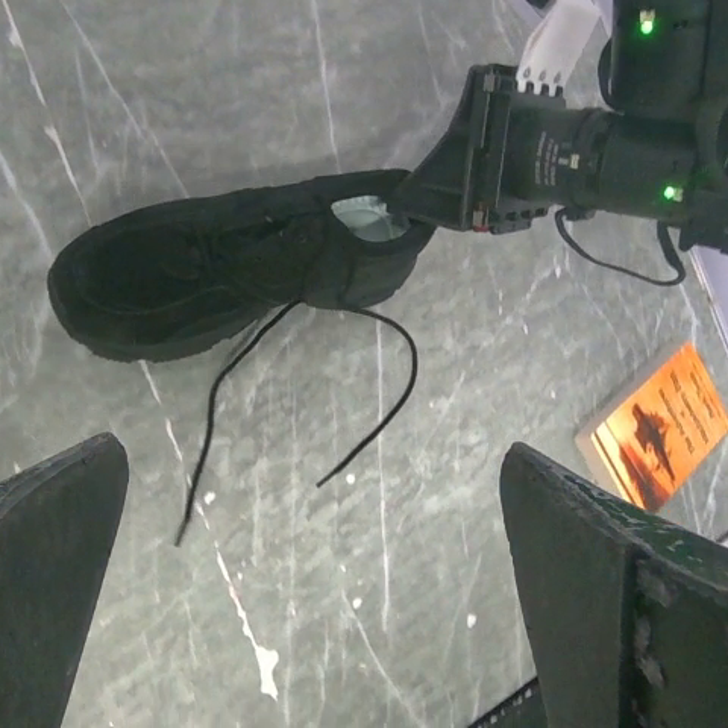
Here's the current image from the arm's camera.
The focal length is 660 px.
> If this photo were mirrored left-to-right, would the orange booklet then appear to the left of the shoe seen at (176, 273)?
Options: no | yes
yes
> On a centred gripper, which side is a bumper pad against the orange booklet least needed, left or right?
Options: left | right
left
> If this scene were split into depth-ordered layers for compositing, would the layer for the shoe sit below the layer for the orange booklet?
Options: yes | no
no
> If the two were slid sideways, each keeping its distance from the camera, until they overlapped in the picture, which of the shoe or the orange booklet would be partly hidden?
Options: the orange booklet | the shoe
the orange booklet
